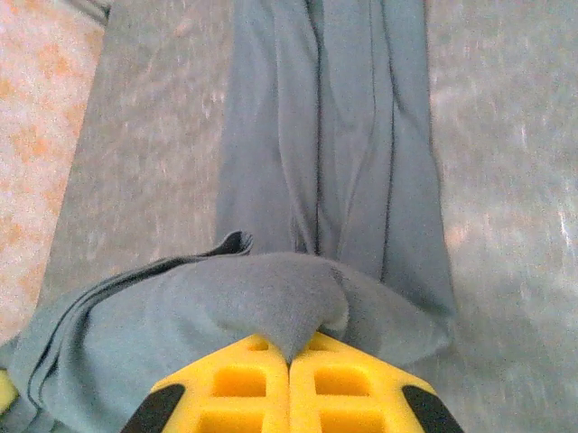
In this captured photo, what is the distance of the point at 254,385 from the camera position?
72 mm

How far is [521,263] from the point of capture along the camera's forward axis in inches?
8.37

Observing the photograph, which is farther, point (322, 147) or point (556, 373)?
point (322, 147)

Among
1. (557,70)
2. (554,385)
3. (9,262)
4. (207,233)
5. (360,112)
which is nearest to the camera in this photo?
(554,385)

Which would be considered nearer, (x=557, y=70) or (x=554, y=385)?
(x=554, y=385)

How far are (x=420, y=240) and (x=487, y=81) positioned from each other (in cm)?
12.0

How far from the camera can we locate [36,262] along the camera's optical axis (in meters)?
0.577

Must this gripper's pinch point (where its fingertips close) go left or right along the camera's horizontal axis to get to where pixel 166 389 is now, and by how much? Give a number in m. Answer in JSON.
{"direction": "left", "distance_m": 0.023}

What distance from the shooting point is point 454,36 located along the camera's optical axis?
261mm

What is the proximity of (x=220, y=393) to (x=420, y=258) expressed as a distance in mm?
202

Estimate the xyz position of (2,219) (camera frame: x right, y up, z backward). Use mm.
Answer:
(-443, -9, -534)

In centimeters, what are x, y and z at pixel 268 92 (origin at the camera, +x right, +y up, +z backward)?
(-2.4, 12.0, -34.8)

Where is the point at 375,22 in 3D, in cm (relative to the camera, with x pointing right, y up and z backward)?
(7.0, 16.3, -29.9)

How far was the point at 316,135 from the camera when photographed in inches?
12.14

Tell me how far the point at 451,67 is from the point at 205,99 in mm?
256

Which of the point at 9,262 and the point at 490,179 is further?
the point at 9,262

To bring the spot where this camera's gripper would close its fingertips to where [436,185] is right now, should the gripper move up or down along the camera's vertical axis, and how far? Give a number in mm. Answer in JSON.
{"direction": "up", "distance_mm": 55}

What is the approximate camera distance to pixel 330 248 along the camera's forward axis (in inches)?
11.05

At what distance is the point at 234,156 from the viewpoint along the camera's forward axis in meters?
0.356

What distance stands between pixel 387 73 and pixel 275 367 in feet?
0.886

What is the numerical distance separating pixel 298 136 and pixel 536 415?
25.5cm

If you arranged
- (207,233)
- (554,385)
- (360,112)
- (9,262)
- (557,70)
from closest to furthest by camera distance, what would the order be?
(554,385), (557,70), (360,112), (207,233), (9,262)

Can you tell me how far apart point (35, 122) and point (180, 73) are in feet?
0.990

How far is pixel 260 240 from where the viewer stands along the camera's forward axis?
1.046 feet

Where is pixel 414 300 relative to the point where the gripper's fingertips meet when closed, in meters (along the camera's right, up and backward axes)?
(0.082, -0.024, -0.146)

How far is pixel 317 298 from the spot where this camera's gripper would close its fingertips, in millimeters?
19

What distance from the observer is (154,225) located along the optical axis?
402 millimetres
